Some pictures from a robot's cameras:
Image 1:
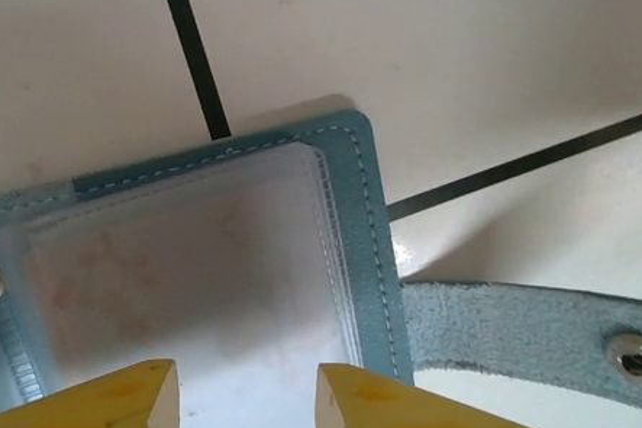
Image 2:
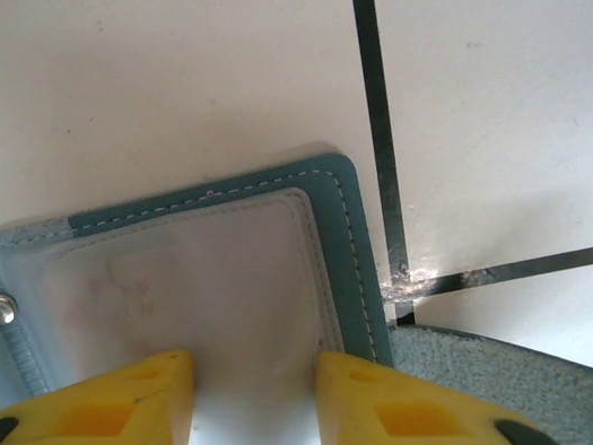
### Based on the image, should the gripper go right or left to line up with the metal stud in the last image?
Left

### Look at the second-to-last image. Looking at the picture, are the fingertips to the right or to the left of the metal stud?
Left

